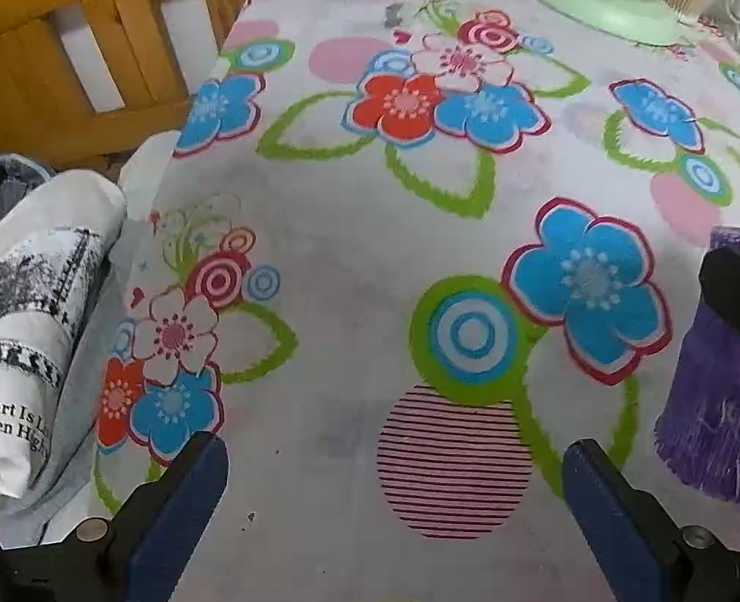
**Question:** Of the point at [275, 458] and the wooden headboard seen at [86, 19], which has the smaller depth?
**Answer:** The point at [275, 458].

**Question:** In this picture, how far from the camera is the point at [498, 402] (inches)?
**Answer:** Roughly 6.6 in.

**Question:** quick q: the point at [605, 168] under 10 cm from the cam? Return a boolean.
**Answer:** False

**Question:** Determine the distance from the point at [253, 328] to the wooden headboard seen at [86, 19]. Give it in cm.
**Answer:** Roughly 52.3 cm.

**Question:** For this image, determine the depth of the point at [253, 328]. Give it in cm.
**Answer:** Roughly 18.4 cm.

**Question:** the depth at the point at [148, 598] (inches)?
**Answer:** Roughly 2.5 in.

